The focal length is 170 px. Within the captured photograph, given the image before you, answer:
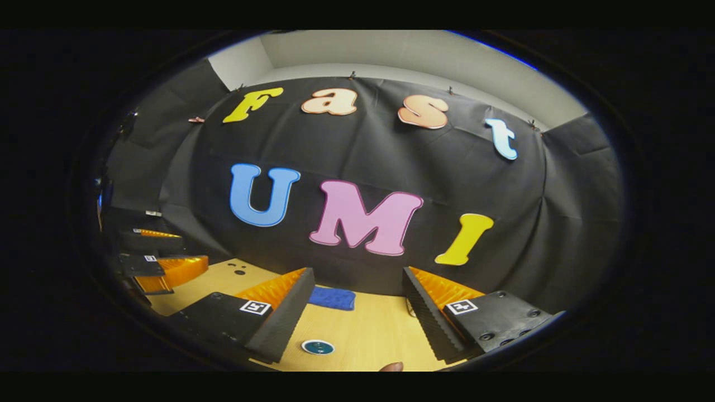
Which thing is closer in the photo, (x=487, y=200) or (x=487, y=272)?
(x=487, y=200)

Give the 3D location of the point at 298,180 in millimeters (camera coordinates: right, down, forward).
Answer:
(-215, -141, 577)

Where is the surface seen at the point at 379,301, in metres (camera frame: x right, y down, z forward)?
(0.107, 0.503, 0.743)

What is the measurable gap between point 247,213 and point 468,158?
94.1 cm

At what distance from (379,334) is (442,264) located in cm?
42.3

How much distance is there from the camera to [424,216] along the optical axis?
1.909 feet

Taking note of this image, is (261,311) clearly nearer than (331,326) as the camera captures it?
Yes

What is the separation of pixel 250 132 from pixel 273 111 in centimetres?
15.0

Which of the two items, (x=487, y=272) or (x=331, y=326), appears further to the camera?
(x=487, y=272)

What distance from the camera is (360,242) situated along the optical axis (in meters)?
0.618

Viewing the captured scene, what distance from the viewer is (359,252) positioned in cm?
63.0

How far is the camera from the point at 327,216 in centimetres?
59.8

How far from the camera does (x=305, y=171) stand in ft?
1.865

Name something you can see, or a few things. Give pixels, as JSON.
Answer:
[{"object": "lid", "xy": [318, 347]}]

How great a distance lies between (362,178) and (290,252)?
0.446m

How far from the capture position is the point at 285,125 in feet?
1.745

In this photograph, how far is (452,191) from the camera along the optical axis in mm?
543

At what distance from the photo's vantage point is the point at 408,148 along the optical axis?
53.1cm
